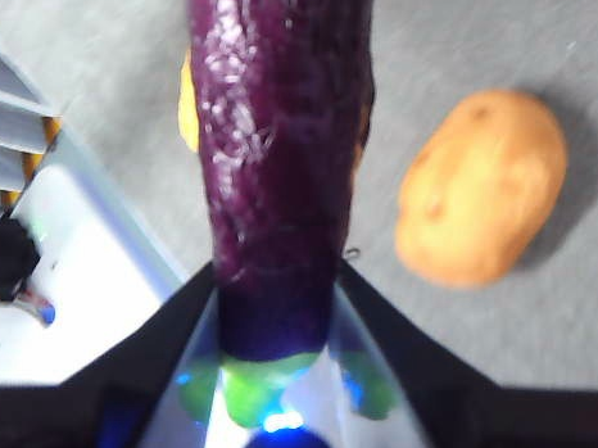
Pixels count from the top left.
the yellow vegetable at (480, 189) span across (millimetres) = 60
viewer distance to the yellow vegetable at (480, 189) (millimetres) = 245
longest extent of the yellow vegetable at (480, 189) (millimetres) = 94
